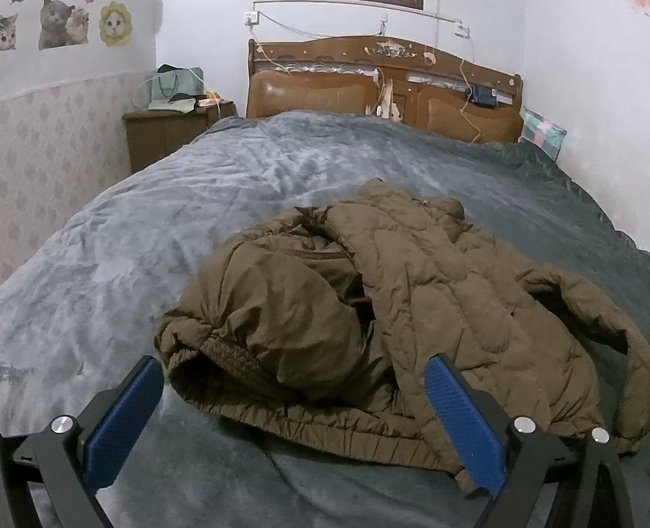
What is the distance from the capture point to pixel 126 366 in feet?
0.955

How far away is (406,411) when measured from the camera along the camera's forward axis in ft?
0.937

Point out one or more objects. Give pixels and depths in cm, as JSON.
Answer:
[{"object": "brown puffer jacket", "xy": [396, 312], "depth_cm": 29.4}, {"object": "grey blanket", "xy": [61, 291], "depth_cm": 36.8}, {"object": "elastic hem", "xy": [318, 425], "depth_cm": 26.7}]

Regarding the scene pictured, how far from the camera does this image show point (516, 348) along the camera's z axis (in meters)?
0.262

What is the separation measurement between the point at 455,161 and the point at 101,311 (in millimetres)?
1285

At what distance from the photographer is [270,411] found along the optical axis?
26.0cm

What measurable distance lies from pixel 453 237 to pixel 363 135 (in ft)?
3.015

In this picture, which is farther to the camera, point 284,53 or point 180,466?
point 284,53

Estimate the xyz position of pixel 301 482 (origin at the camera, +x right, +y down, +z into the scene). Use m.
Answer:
(-0.016, 0.190, 0.234)

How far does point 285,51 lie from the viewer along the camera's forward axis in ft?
5.268

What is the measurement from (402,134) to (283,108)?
0.708 meters

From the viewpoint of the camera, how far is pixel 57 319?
0.324 m

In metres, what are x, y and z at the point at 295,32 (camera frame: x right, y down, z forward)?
(-0.137, -1.381, 1.564)

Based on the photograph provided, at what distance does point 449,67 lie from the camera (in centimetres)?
157.2

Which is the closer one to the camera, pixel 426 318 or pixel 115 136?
pixel 426 318

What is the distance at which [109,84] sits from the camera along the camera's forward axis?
4.321 feet

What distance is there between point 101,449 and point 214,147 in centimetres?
112.3

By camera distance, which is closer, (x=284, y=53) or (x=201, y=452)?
(x=201, y=452)
